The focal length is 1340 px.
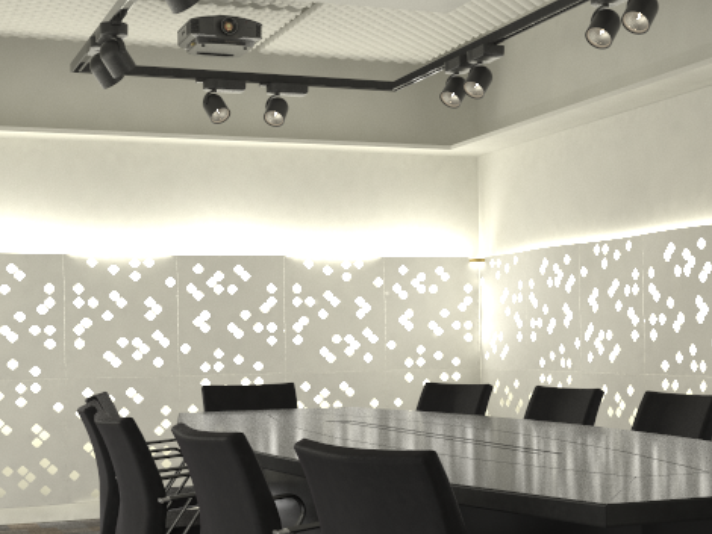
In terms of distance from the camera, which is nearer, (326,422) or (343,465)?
(343,465)

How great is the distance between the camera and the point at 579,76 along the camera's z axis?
6920 millimetres

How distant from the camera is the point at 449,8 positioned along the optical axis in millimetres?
4977

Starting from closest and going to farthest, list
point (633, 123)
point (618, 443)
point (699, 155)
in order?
point (618, 443) → point (699, 155) → point (633, 123)

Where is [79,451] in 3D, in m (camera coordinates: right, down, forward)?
(-1.44, 0.97, 7.04)

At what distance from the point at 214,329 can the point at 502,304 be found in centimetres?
162

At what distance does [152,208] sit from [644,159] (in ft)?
8.83

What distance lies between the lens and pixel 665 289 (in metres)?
6.00

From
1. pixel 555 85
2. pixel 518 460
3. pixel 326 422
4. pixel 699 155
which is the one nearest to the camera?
pixel 518 460

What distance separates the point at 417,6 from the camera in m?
4.95

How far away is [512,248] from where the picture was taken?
7615 mm

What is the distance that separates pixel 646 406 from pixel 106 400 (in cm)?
205

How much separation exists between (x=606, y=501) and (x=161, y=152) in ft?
17.8

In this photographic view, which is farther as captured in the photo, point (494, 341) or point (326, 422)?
point (494, 341)

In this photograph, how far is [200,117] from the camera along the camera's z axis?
7.50m

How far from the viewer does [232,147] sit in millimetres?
7554

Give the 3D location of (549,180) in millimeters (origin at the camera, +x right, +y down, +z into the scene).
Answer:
(1039, -462, 7216)

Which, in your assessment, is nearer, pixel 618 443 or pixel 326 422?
pixel 618 443

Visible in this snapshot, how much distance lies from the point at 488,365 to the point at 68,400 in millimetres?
2360

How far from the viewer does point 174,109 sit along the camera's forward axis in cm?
746

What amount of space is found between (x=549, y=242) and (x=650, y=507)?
4960 mm

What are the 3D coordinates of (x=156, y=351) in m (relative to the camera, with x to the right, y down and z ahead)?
(-1.06, 0.45, 7.19)

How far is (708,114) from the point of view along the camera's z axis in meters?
5.85
